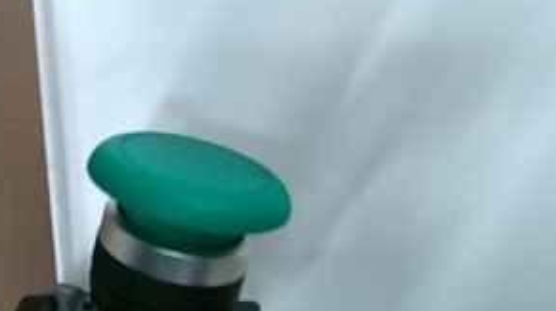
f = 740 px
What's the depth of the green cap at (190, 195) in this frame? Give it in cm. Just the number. 13
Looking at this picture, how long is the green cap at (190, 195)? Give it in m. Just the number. 0.04
